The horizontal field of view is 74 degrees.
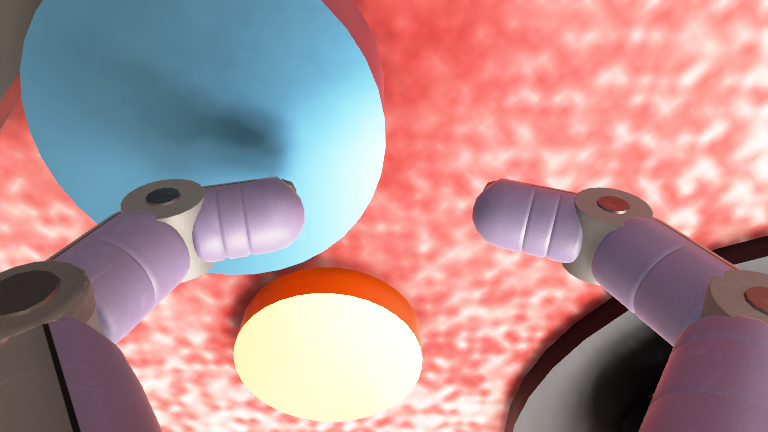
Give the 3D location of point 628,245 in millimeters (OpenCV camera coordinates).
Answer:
(48, 6, 100)

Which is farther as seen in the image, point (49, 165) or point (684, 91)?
point (684, 91)

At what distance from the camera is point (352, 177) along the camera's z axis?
0.446 ft

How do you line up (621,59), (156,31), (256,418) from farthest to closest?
(256,418)
(621,59)
(156,31)

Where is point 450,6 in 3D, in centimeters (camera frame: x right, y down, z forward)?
(1.9, -6.0, 14.6)

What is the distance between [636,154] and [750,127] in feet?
0.119

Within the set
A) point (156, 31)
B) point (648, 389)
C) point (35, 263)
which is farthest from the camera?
point (648, 389)

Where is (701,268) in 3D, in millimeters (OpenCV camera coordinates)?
(57, 9, 90)

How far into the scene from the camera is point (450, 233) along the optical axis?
18.9cm

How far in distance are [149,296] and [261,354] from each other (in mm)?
113

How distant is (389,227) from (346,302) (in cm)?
3.2

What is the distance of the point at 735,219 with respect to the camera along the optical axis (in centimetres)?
18.7

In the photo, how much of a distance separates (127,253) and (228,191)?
0.025 m

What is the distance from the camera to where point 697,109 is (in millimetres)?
163

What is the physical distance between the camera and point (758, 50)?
6.03 inches

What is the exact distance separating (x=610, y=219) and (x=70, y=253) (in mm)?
105

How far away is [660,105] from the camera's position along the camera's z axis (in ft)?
0.533

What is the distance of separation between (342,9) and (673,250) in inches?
3.58

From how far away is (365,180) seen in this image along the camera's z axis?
5.37 inches

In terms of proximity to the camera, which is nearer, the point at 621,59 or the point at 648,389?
the point at 621,59

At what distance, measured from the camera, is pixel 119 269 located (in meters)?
0.092

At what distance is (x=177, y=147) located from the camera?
13.1 cm

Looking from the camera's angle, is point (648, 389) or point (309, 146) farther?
point (648, 389)
